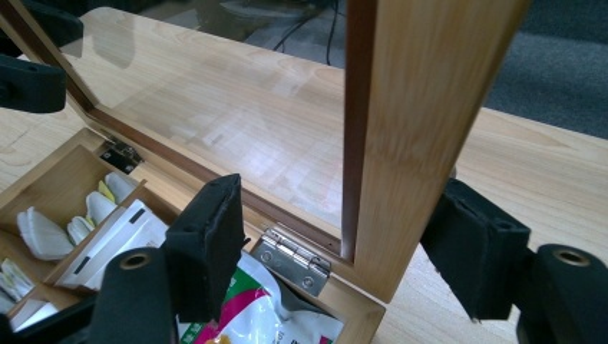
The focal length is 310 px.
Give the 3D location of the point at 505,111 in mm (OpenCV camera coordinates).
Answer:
(717, -219, 1092)

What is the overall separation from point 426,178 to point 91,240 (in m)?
0.178

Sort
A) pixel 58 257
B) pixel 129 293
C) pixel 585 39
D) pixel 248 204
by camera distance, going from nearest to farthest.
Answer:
pixel 129 293 < pixel 248 204 < pixel 58 257 < pixel 585 39

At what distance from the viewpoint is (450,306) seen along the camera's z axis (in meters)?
0.191

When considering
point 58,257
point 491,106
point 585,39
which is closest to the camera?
point 58,257

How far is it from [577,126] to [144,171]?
4.281 ft

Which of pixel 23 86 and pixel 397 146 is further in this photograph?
pixel 23 86

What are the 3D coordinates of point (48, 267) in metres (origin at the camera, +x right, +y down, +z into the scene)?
(-0.144, 0.054, 0.175)

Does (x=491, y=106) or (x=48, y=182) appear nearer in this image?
(x=48, y=182)

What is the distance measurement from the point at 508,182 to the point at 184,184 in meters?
0.229

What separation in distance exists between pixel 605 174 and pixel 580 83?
122.3cm

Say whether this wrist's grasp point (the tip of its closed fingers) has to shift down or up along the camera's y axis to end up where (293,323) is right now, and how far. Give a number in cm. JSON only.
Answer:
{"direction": "down", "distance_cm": 6.0}

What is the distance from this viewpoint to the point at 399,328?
0.188 m

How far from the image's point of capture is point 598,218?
20.9 cm

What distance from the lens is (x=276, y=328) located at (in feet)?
0.465

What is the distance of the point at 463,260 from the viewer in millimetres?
76

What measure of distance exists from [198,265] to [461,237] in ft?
0.205

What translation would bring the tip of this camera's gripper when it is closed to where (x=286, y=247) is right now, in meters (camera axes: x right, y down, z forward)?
(-0.017, 0.027, 0.036)

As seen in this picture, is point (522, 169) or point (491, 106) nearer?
point (522, 169)

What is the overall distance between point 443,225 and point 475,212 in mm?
11

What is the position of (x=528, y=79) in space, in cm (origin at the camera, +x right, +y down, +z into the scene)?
(84.7, -35.1, 115.8)

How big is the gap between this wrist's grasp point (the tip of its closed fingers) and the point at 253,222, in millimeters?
58

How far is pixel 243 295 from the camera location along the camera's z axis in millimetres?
150

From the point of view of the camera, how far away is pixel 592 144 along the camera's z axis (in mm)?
241

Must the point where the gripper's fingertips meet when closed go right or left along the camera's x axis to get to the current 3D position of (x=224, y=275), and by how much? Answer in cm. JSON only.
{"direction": "left", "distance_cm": 2.9}

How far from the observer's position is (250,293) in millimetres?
150

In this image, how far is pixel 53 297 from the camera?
151 millimetres
